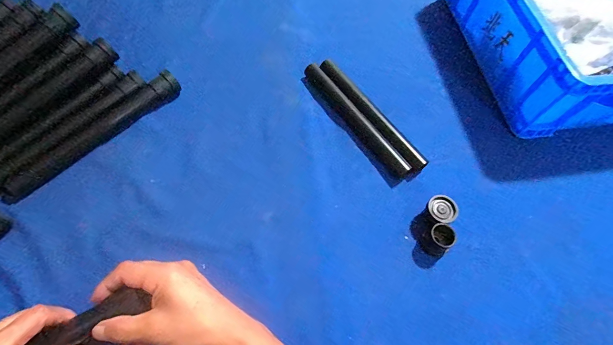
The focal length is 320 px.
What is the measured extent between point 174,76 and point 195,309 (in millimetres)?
338

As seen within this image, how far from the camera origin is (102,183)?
42.1cm

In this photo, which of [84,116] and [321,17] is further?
[321,17]

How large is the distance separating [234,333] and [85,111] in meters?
0.37

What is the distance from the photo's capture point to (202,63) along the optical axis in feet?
1.66

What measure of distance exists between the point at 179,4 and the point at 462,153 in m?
0.53

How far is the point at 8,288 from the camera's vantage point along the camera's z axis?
1.191 feet

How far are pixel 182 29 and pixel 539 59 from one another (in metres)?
0.53

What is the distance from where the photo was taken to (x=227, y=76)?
0.50 meters

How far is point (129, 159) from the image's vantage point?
17.18 inches

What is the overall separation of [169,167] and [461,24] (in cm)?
54.1

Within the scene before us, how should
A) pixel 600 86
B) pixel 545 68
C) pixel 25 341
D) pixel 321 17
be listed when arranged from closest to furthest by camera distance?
pixel 25 341, pixel 600 86, pixel 545 68, pixel 321 17

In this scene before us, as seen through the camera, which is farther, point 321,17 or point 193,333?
point 321,17

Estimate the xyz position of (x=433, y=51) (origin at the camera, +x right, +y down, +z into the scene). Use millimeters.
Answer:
(216, -207, 550)

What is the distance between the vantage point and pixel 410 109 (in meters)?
0.49

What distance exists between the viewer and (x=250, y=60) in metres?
0.52

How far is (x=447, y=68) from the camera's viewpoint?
1.738ft

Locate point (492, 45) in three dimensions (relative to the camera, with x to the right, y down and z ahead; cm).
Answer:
(29.1, -19.9, 50.5)

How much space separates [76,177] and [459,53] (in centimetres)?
60.6

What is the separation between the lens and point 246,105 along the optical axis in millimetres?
478

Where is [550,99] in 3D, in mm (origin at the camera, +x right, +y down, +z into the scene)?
(312, -93, 412)

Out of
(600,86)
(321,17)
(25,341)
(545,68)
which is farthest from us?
(321,17)

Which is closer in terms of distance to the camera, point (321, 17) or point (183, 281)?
point (183, 281)
